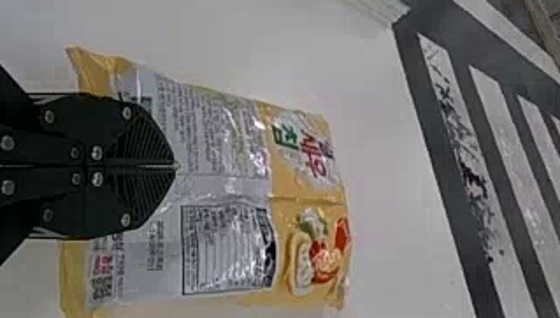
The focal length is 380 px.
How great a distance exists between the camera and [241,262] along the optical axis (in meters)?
0.238

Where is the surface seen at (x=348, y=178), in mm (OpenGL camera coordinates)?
(78, -22, -433)

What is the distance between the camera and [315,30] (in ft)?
1.665

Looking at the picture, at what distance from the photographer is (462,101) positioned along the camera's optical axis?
2766mm

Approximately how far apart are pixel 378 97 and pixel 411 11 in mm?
2640

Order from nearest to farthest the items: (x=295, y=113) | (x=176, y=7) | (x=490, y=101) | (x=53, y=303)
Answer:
1. (x=53, y=303)
2. (x=295, y=113)
3. (x=176, y=7)
4. (x=490, y=101)

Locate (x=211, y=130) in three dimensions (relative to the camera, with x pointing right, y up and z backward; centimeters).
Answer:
(-4.6, 1.9, -25.9)

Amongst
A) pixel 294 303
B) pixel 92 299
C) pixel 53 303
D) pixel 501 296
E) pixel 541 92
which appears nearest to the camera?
pixel 92 299

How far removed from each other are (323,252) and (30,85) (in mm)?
239

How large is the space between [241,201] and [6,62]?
18.6 centimetres

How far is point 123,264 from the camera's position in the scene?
20.7 centimetres

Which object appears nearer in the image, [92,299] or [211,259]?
[92,299]

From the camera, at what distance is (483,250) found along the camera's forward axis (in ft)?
6.874

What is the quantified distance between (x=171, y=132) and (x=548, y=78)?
597.0 centimetres

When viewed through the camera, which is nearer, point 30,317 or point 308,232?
point 30,317

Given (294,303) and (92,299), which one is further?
(294,303)

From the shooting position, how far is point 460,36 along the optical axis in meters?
3.325

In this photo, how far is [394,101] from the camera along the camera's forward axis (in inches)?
22.18

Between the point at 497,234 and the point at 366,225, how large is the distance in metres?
2.273

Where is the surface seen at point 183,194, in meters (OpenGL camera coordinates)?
(-0.058, -0.021, -0.233)

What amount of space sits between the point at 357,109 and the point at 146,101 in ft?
1.032

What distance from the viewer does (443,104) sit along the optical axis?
2.520 m

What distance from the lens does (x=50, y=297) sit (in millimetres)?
223
